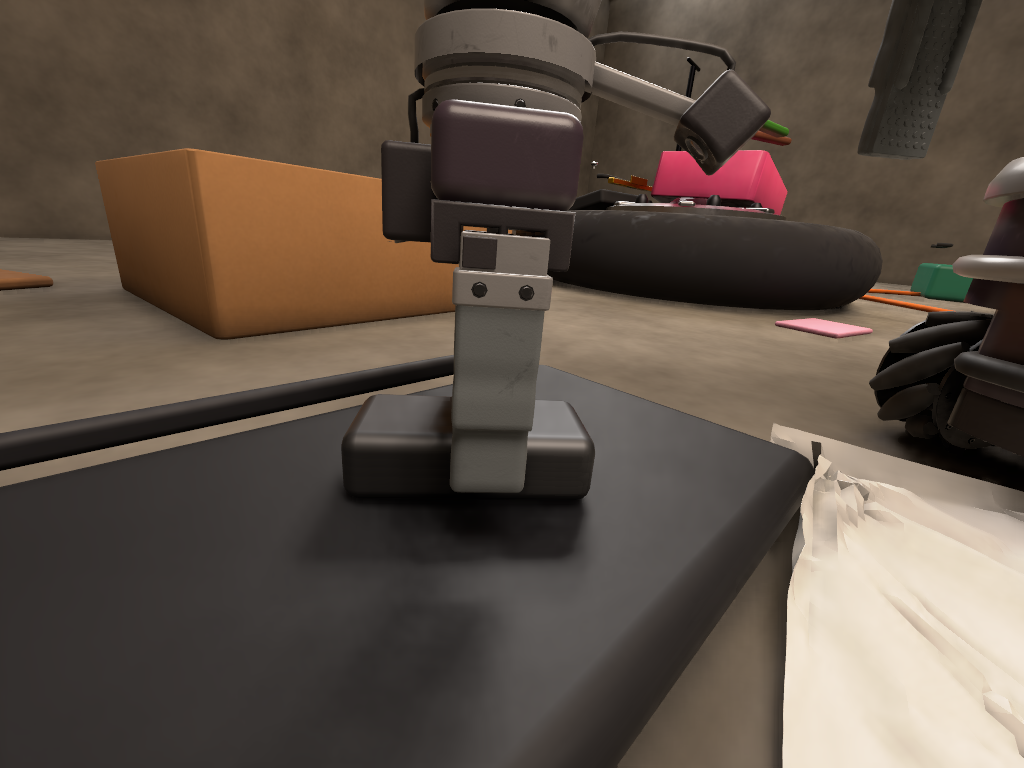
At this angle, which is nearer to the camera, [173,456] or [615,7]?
[173,456]

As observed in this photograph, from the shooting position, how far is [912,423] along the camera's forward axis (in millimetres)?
404

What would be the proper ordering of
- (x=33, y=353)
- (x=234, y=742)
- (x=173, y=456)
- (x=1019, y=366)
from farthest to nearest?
1. (x=33, y=353)
2. (x=1019, y=366)
3. (x=173, y=456)
4. (x=234, y=742)

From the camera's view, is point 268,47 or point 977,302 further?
point 268,47

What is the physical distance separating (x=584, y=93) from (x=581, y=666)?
0.706 ft

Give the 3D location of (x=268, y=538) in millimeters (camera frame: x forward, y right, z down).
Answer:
(178, -99, 63)

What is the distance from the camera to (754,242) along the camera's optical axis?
43.10 inches

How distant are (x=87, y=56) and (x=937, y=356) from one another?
8.568ft

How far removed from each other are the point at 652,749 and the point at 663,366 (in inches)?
19.76

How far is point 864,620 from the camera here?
0.610ft

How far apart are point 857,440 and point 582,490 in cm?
34.7

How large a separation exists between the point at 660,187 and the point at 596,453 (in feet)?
5.60

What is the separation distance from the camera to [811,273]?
3.656ft

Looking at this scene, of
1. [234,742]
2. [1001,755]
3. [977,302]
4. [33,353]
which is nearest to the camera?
[234,742]

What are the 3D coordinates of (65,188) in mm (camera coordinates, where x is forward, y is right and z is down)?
(1674, -1715, -751)

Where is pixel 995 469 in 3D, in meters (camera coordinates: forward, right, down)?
(0.369, 0.410, 0.072)

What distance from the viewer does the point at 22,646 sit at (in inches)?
5.04

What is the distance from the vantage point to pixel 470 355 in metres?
0.14

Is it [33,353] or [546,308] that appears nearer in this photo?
[546,308]

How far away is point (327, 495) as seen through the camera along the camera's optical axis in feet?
0.68

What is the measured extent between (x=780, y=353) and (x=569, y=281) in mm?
788

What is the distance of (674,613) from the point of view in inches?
6.28

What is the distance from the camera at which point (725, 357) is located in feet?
2.21
